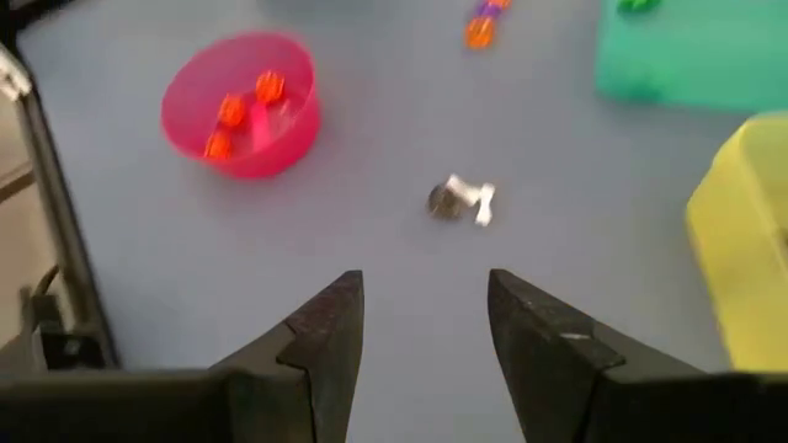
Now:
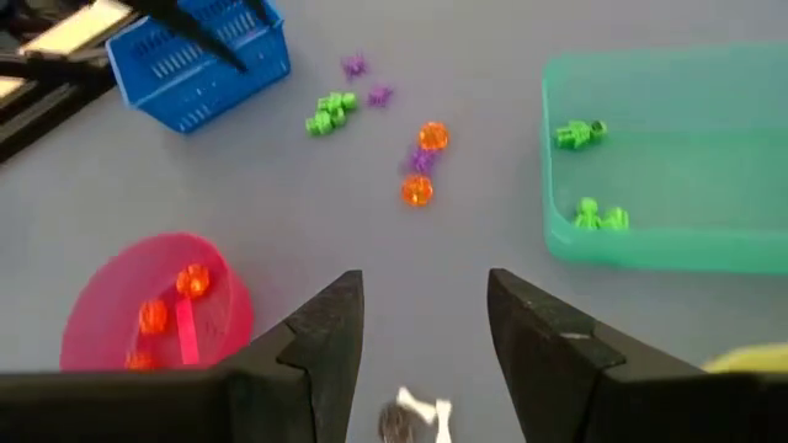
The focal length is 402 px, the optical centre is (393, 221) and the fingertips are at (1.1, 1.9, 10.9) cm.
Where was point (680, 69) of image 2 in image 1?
out of view
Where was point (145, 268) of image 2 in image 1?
[244, 60]
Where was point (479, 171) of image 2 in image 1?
[540, 21]
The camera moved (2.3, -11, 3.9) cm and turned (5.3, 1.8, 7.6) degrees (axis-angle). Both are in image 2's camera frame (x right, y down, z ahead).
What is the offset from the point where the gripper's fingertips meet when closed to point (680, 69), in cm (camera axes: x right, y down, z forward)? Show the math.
In image 1: out of view, so can't triangulate
Estimated depth ~ 24.9 cm
Right of the camera ~ 18.0 cm
Down from the camera ~ -9.6 cm
From the fingertips = (right, down, depth) - fingertips = (18.0, -9.6, 24.9) - (1.1, 1.9, 10.9) = (16.9, -11.5, 14.0) cm
If I closed now, would that point be between the fingertips? no
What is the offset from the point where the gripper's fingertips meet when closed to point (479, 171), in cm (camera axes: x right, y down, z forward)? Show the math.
In image 1: (540, 21)
Lens distortion: small
With the camera's turn undone = (540, 21) rotated by (-5.3, -1.8, -7.6) degrees = (496, 51)
Disparity in y = 51 - 171 = -120 px
Pixels from centre = 51 - 221 = -170 px
Depth = (focal length * move down - pixels from centre * move ahead) / disparity = (402 * (-11) - (-170) * 3.9) / (-120) = (-4422 - (-663)) / (-120) = -3759 / (-120) = 31.3 cm
Right of the camera = (x - centre x) * depth / focal length = (479 - 393) * 31.3 / 402 = 6.7 cm
Down from the camera = (y - centre y) * depth / focal length = (171 - 221) * 31.3 / 402 = -3.9 cm
From the fingertips = (right, down, depth) - fingertips = (6.7, -3.9, 31.3) - (1.1, 1.9, 10.9) = (5.6, -5.8, 20.4) cm
If I closed now, would that point be between the fingertips? no
